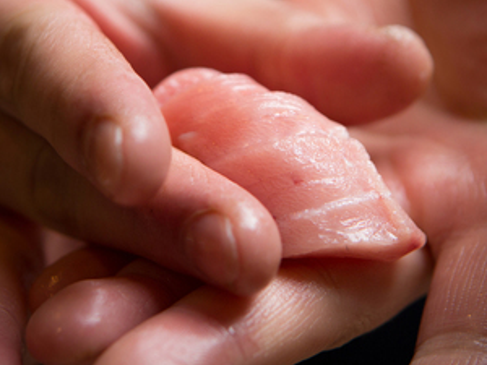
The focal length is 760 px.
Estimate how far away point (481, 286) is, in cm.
12.3
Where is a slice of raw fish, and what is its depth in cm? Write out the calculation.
Position in the image: (288, 166)
Edge pixels: (168, 78), (411, 250)
Size in the image = sqrt((411 - 168)**2 + (250 - 78)**2) = 298 px
Actual size ~ 5.0 cm
Distance = focal length * actual size / size in the image = 760 * 5.0 / 298 = 12.8 cm
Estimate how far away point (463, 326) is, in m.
0.119
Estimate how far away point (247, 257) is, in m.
0.105
